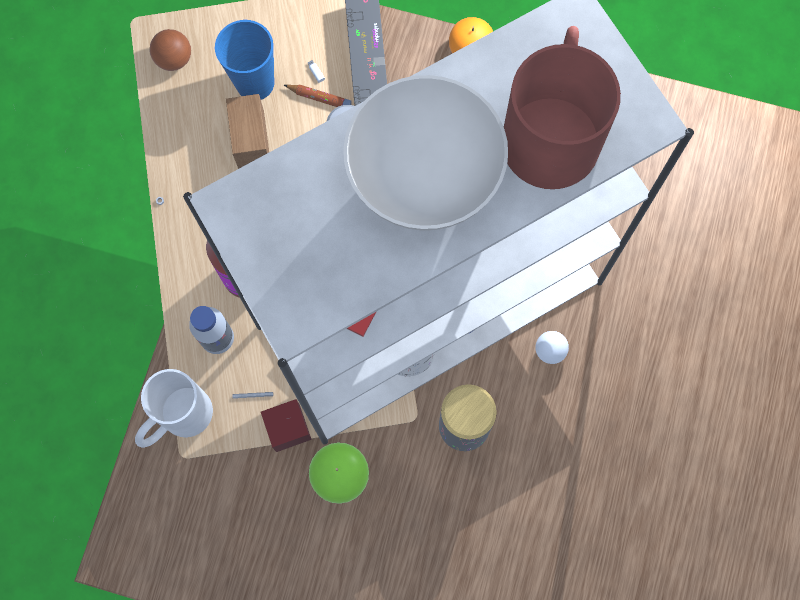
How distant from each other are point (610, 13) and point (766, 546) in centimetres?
138.0

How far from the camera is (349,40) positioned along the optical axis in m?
1.565

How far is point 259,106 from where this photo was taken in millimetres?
1526

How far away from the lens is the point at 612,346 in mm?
1498

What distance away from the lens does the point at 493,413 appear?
1.355 meters

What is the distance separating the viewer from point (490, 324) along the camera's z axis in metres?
1.497

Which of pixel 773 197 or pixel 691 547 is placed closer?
pixel 691 547

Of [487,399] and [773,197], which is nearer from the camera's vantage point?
[487,399]

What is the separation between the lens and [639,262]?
1.527 metres

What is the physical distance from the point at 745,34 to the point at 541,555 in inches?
57.36

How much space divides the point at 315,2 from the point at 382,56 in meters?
0.150

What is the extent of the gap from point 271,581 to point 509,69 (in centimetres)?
72.9

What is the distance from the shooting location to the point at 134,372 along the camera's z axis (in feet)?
7.420

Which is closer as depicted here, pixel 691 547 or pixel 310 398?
pixel 310 398

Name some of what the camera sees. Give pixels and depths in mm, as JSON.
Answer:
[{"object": "bowl", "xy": [425, 152], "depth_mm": 1021}, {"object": "cup", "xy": [247, 54], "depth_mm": 1568}]

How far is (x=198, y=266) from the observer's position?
1528mm

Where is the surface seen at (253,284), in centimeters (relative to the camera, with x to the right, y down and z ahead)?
(-12.8, -1.4, 99.5)

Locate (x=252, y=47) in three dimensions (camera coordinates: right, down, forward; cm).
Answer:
(-20.1, -34.5, 155.4)
